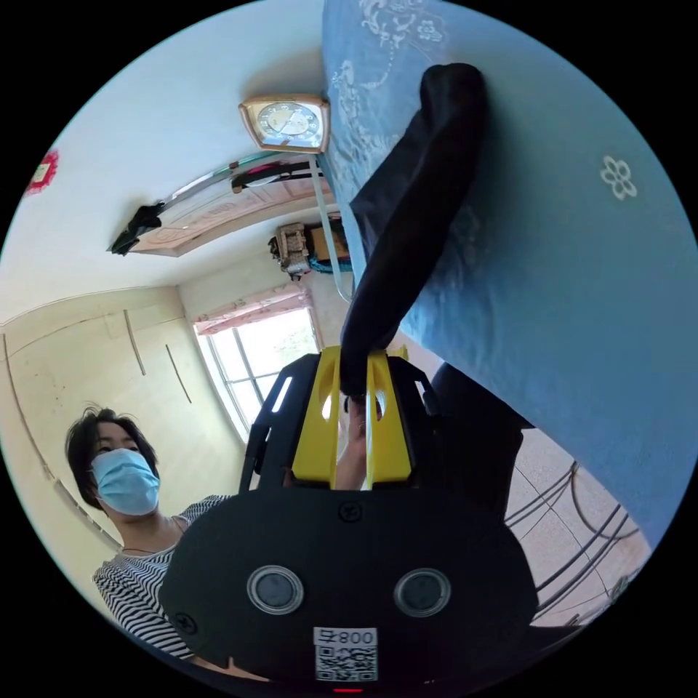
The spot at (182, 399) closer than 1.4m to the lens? No.
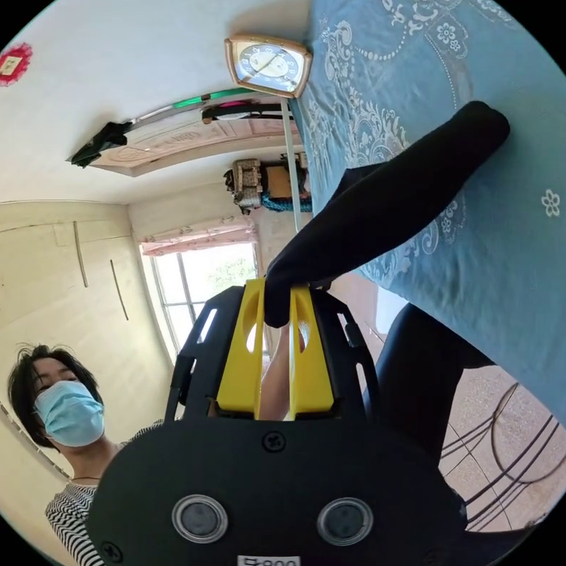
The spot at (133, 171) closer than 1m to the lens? No.
